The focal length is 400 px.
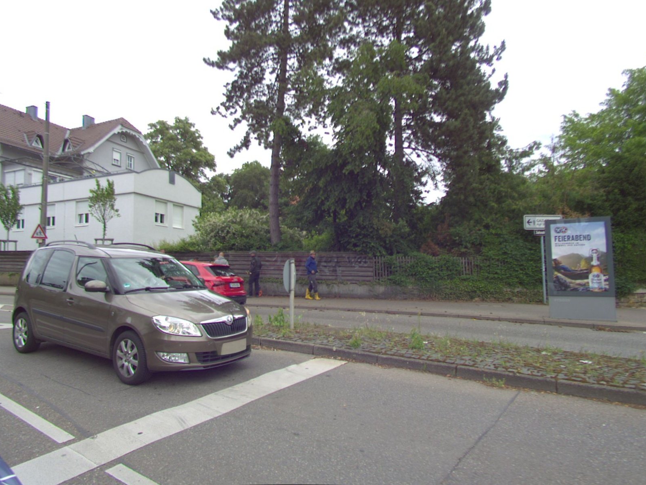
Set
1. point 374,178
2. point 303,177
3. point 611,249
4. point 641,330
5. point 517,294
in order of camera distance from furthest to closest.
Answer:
1. point 303,177
2. point 517,294
3. point 374,178
4. point 611,249
5. point 641,330

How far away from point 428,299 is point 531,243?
4.33 metres

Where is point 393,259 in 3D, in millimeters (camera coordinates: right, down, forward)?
(2642, 632, 15399)

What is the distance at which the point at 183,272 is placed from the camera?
5910 mm

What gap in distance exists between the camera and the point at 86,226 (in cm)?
2510

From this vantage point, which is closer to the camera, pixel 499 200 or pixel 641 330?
pixel 641 330

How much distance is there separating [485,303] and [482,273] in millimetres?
1207

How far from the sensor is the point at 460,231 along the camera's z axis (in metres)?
15.5

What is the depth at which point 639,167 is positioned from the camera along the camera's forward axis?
605 inches

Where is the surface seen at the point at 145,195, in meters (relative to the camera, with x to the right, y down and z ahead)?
(-11.27, -2.90, 24.86)

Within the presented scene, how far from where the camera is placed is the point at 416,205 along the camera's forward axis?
1909 cm

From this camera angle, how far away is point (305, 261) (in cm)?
1510

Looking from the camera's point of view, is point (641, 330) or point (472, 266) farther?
point (472, 266)

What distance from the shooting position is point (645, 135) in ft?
63.5

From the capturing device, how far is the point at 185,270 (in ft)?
19.3

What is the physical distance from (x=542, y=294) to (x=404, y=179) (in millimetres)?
6535

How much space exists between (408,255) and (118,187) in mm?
18473

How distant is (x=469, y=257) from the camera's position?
1556 cm

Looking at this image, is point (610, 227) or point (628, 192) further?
point (628, 192)

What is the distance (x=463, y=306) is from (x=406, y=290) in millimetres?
2239

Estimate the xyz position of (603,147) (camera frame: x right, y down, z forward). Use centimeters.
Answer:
(1313, -434, 1995)

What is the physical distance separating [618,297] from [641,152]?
831 cm

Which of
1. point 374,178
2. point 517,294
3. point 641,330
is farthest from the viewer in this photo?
point 517,294
